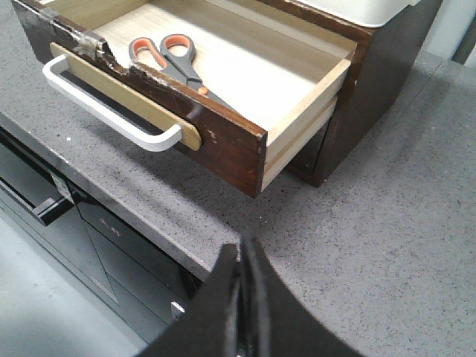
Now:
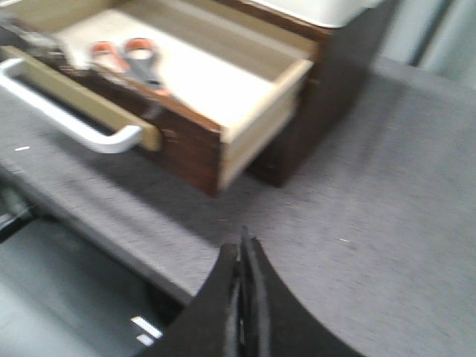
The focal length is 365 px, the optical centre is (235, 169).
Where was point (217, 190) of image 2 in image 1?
[257, 191]
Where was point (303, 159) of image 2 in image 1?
[342, 159]
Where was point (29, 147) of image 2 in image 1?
[77, 137]
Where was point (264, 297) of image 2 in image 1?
on the gripper
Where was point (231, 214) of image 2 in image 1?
[267, 212]
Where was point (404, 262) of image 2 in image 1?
[444, 271]
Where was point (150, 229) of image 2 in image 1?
[188, 223]
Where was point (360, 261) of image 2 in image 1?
[398, 267]
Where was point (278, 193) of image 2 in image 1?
[315, 193]
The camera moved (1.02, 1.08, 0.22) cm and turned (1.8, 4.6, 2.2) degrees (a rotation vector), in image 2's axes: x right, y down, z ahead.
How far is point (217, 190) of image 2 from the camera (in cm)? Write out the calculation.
Same point in image 1: (257, 191)
Lens distortion: small
Corrected for the turn = (257, 191) rotated by (-1.8, -4.6, -2.2) degrees = (229, 202)
Shift in x = 229 - 217 = 12 px
Pixels from centre = 229 - 235 = -6 px
Depth = (focal length · move right - pixels from centre · move ahead) / shift = (365 · 1.02 - (-6) · 0.22) / 12 = (372.3 - (-1.32)) / 12 = 373.62 / 12 = 31.1 cm
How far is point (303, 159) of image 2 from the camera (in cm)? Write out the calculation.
Same point in image 1: (342, 159)
Lens distortion: small
Corrected for the turn = (342, 159) rotated by (-1.8, -4.6, -2.2) degrees = (311, 167)
Shift in x = 311 - 303 = 8 px, too small to triangulate
Depth ≈ 49.2 cm
